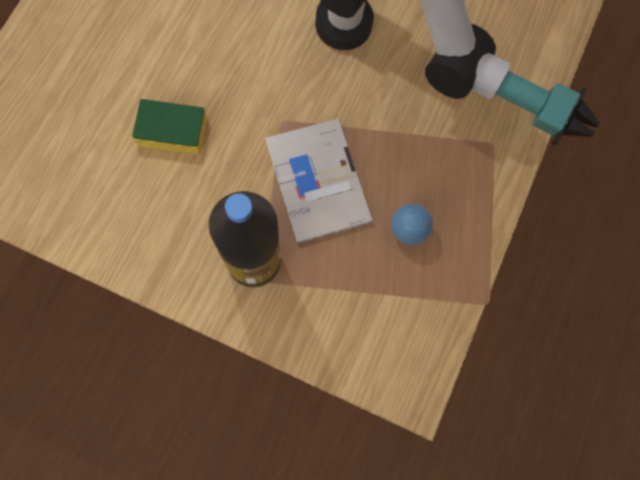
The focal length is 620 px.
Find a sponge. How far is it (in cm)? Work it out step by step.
Location: (170, 126)
Edges: (135, 121), (204, 131)
Apparent size = √((204 − 135)² + (131 − 121)²) = 70 px
Physical size ≈ 11.4 cm
Depth = focal length × physical size / apparent size = 620 × 11.4 / 70 = 101.0 cm
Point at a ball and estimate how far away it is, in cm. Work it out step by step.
Location: (412, 224)
Edges: (391, 224), (432, 224)
Apparent size = 432 − 391 = 41 px
Physical size ≈ 6.4 cm
Depth = focal length × physical size / apparent size = 620 × 6.4 / 41 = 96.8 cm
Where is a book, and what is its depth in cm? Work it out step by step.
Location: (318, 180)
Edges: (303, 128), (334, 232)
Apparent size = √((334 − 303)² + (232 − 128)²) = 109 px
Physical size ≈ 18.8 cm
Depth = focal length × physical size / apparent size = 620 × 18.8 / 109 = 106.9 cm
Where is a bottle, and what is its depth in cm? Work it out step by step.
Location: (247, 237)
Edges: (217, 249), (278, 229)
Apparent size = √((278 − 217)² + (249 − 229)²) = 64 px
Physical size ≈ 8.1 cm
Depth = focal length × physical size / apparent size = 620 × 8.1 / 64 = 78.5 cm
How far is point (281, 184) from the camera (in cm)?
103.1
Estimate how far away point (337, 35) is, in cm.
107.8
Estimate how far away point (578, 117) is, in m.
0.959
